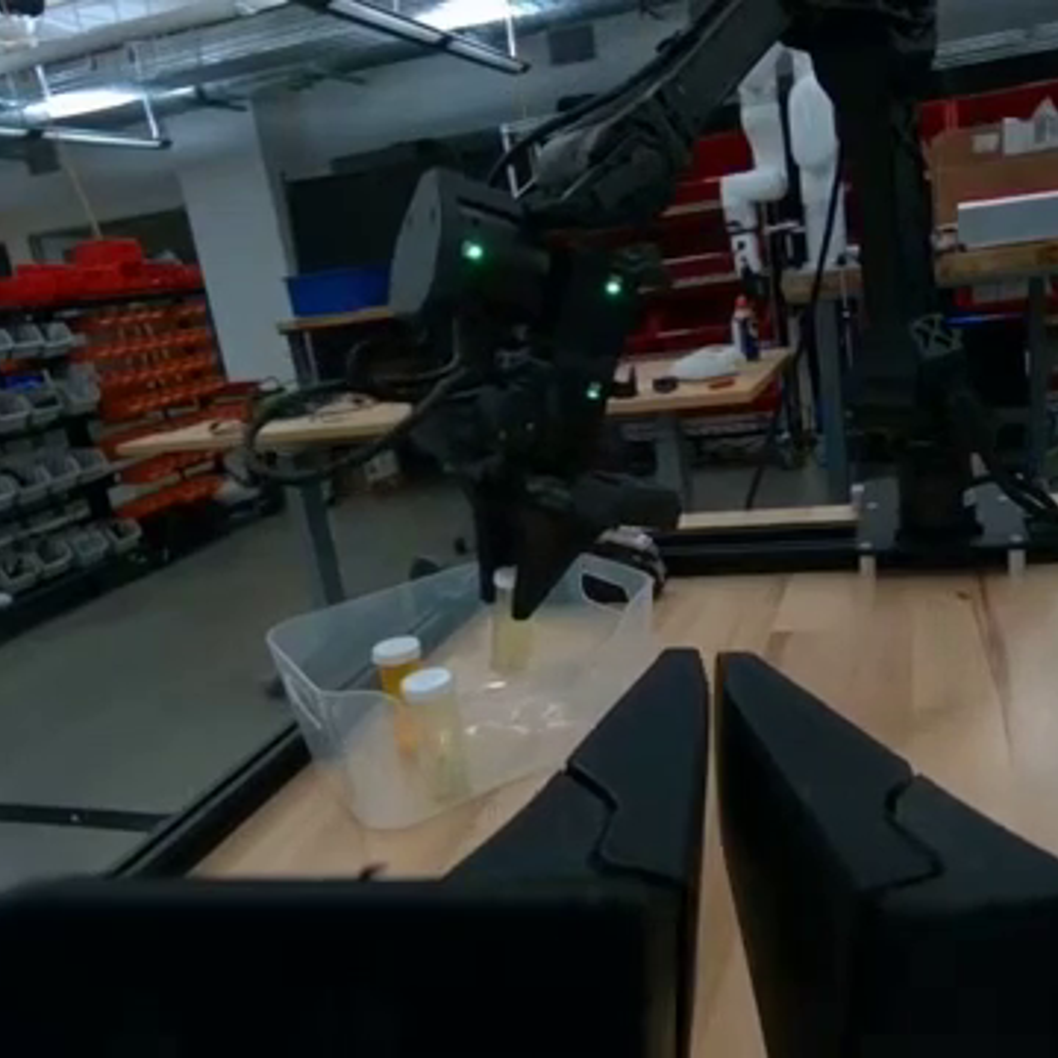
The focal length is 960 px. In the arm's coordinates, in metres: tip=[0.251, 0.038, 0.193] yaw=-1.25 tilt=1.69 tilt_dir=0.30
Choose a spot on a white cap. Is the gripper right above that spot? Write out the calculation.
White cap: pixel (430, 686)
Spot straight below the gripper: below the image
Gap right in the image ≈ -0.129 m
Gap up in the image ≈ 0.345 m
Image right, in the arm's axes = (cos(yaw), sin(yaw)) = (cos(-1.25), sin(-1.25)) = (0.315, -0.949)
Image up, in the arm's axes = (-sin(yaw), cos(yaw)) = (0.949, 0.315)
Move = gap right × image right + gap up × image up = -0.129 × (0.315, -0.949) + 0.345 × (0.949, 0.315) = (0.287, 0.231) m
Goal = tip + move = (0.251, 0.038) + (0.287, 0.231) = (0.538, 0.269) m
Length of the move = √(0.287² + 0.231²) = 0.368 m
Lined up (within 0.02 m)? 0.368 ≥ 0.02, so no
